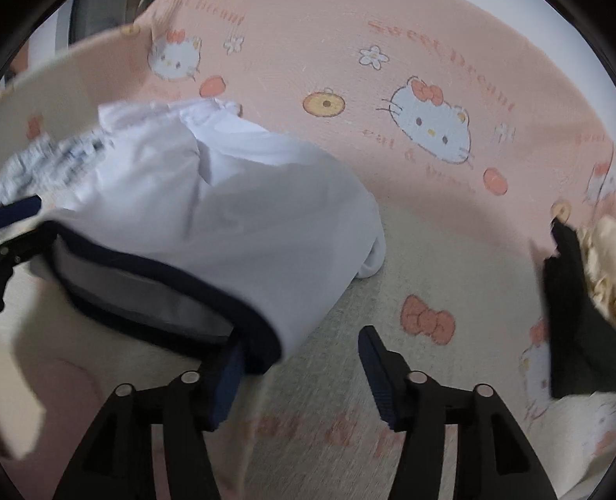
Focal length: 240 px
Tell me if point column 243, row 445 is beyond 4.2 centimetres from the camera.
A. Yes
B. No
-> A
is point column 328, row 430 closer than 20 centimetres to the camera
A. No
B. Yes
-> B
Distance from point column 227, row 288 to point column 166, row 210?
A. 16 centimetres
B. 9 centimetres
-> B
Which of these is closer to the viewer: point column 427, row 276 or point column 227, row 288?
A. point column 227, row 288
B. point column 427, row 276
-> A
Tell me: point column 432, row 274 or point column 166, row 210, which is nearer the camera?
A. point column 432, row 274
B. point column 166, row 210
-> B
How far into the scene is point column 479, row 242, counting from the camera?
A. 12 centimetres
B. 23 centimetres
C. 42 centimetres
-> B
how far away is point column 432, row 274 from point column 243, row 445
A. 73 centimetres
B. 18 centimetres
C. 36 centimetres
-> B
